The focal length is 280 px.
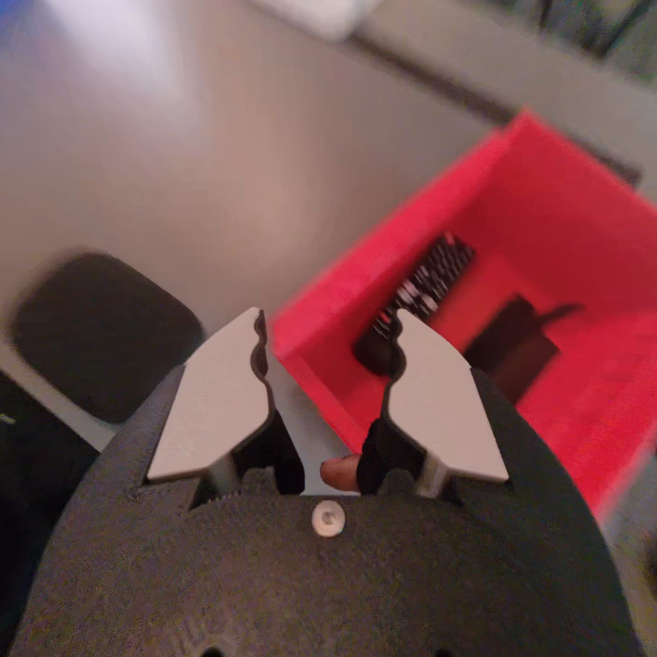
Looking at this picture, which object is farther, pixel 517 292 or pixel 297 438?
pixel 517 292

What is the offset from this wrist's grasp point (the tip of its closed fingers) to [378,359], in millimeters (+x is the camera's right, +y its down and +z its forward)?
(48, 38, 120)

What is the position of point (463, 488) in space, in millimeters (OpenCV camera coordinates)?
(29, 34, 59)

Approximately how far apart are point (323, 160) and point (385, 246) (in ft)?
0.618

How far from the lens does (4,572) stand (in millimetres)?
247

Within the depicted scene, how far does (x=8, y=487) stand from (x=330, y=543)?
0.403 m

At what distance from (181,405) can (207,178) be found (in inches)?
13.40

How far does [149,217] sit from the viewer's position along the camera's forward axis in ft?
1.037

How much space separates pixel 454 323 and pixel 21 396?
456mm

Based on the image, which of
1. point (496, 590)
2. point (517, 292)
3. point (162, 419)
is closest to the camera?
point (496, 590)

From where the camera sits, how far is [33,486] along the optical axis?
0.280m

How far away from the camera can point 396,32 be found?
39.6 centimetres

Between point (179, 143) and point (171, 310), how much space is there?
22.4 cm

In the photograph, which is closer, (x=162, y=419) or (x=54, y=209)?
(x=162, y=419)

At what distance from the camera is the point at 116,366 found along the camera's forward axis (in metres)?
0.257

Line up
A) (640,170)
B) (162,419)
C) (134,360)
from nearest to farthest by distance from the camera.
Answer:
(162,419)
(134,360)
(640,170)

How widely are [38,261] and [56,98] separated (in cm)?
22.7

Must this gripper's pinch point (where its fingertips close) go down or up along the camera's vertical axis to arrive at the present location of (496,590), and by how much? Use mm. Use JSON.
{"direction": "down", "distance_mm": 48}

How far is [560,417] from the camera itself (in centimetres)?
22.4

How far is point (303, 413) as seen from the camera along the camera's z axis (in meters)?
0.269

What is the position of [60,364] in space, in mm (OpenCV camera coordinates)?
(-250, 34, 257)

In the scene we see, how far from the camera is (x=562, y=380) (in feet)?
0.842

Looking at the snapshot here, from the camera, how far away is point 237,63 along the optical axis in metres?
0.373

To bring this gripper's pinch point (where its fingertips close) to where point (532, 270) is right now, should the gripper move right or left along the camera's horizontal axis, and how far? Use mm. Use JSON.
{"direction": "right", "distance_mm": 226}

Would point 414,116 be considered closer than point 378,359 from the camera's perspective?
No

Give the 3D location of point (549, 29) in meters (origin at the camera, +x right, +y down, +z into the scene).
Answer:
(1.119, -1.517, 1.399)

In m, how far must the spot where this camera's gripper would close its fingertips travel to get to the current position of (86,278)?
0.280
